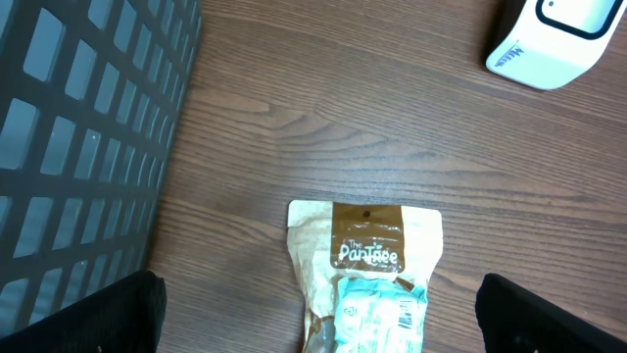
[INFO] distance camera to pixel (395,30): 36.0 cm
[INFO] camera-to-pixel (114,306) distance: 7.4 cm
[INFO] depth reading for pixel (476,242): 34.0 cm
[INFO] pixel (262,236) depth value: 32.7 cm
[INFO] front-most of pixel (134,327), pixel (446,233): Pixel (134,327)
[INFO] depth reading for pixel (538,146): 35.5 cm
